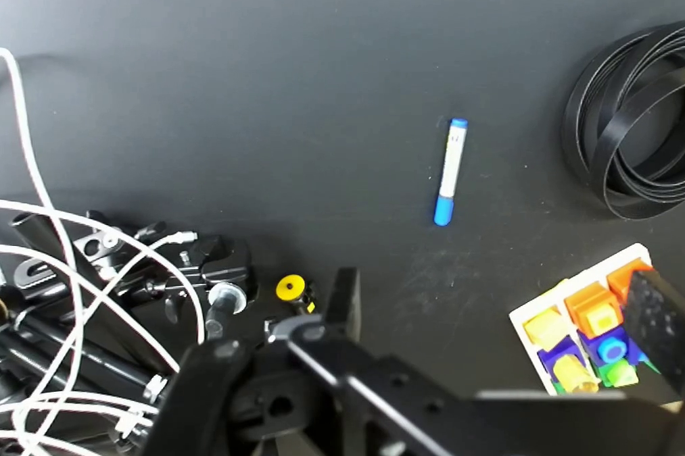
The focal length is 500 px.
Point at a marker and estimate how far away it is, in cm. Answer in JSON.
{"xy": [458, 124], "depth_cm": 54.6}
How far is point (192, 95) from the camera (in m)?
0.49
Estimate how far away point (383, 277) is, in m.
0.63
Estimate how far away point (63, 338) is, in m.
0.48
